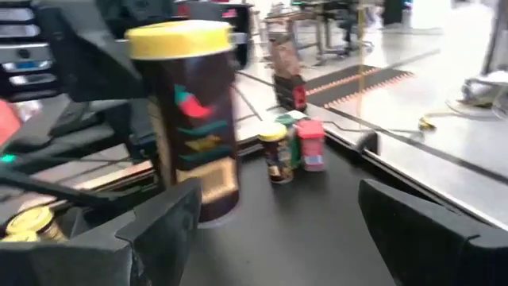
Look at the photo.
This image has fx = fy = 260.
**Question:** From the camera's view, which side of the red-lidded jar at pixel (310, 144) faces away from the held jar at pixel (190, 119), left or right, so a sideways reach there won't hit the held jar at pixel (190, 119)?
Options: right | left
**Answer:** right

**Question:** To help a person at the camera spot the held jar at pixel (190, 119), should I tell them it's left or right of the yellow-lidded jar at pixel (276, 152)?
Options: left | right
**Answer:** left

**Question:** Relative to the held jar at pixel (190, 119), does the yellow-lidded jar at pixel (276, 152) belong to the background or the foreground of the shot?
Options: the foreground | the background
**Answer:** the background

